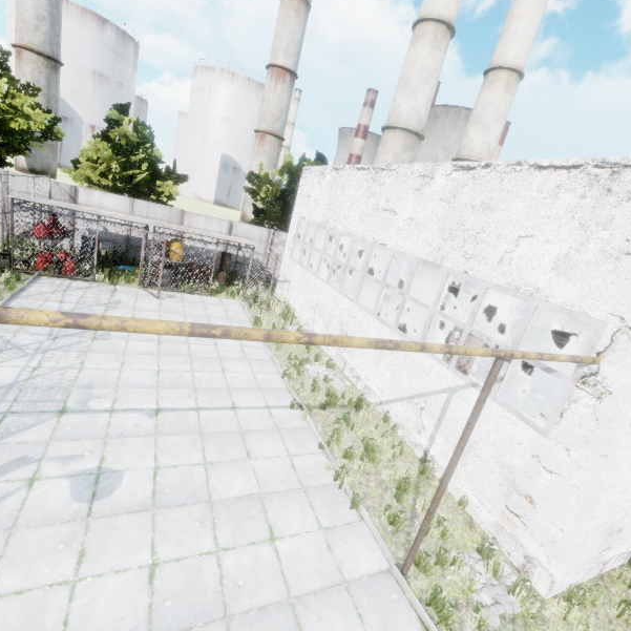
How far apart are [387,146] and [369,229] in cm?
1284

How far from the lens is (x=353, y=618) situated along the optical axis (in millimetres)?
5304

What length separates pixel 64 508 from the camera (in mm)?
5703

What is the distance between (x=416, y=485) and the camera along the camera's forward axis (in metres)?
8.48

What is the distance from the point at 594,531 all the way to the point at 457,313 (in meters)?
10.2

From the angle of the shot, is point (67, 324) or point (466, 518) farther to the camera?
point (466, 518)

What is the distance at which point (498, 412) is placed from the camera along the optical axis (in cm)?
763

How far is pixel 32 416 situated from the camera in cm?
743

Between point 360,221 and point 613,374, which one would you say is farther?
point 360,221

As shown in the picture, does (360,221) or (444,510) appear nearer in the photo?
(444,510)

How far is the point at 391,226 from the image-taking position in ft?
38.5

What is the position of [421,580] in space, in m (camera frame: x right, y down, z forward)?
(1.93, 4.82, 6.19)

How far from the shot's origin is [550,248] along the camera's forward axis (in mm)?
6948

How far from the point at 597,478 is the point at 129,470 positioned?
28.4 ft

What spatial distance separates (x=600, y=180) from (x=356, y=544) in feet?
27.1

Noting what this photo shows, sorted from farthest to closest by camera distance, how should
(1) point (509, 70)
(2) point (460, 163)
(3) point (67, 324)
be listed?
(1) point (509, 70) > (2) point (460, 163) > (3) point (67, 324)

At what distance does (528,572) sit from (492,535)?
82 cm

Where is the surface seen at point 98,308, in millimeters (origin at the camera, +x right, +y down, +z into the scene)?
(-8700, -302, 13412)

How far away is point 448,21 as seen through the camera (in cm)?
2024

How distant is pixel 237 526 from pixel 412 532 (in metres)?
3.63

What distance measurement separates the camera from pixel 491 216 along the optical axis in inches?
324

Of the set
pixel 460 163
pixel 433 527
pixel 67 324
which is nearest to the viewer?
pixel 67 324

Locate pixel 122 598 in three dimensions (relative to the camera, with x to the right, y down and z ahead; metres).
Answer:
(-2.73, 4.00, 4.78)
